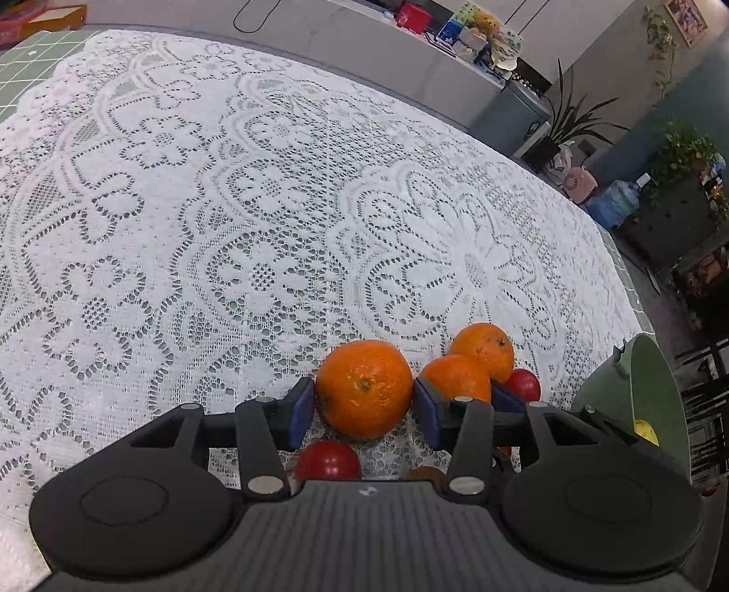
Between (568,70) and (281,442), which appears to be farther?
(568,70)

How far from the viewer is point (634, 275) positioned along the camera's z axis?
6.908 feet

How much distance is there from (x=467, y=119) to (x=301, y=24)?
0.965m

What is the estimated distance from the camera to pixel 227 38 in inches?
43.04

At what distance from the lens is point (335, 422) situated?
0.470ft

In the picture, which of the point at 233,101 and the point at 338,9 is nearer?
the point at 233,101

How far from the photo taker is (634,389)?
278mm

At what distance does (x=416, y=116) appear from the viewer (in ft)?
1.329

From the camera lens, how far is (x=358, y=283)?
0.726 ft

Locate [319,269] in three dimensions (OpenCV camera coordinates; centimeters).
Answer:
(-2.8, -1.6, 21.2)

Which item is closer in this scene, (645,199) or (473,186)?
(473,186)

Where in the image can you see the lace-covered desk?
[228,227]

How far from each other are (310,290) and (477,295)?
0.143 m

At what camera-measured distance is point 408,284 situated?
0.242 m

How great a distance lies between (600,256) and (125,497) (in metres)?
0.677

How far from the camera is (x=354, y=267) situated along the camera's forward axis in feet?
0.741

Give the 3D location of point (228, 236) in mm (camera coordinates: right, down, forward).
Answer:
(-82, -36, 193)

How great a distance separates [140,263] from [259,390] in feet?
0.313
